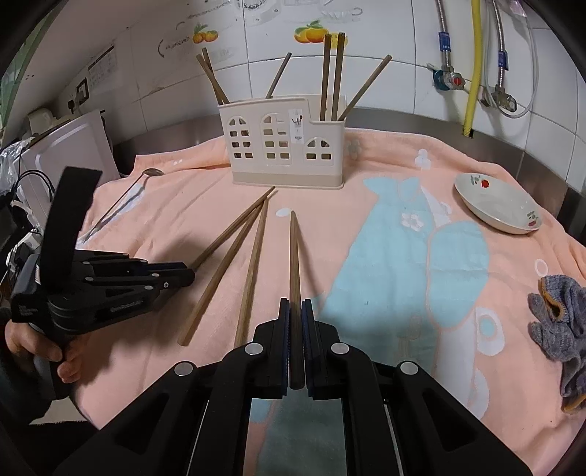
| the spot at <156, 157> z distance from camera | 48.4 cm |
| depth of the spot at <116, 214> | 36.0 cm |
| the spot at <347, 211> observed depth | 29.2 cm |
